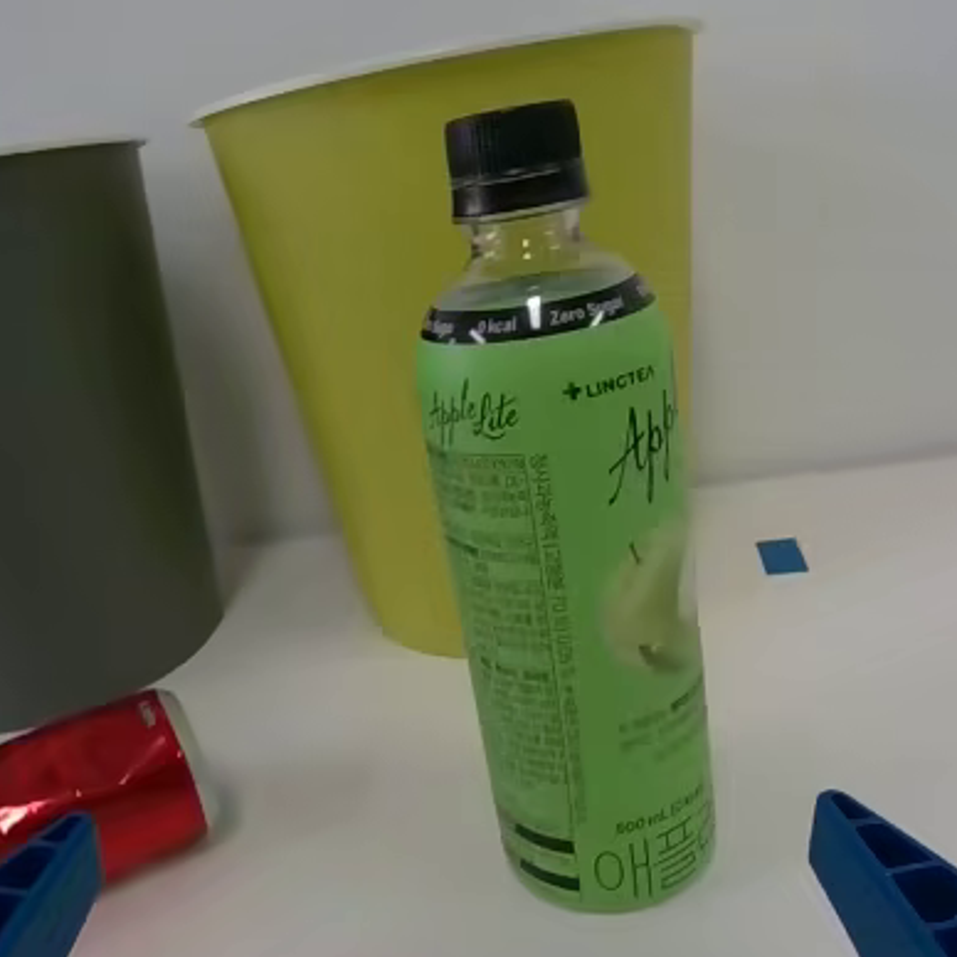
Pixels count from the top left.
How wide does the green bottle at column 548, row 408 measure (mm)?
59

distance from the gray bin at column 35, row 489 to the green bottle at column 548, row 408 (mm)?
259

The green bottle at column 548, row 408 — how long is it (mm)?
204

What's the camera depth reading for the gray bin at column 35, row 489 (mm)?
386

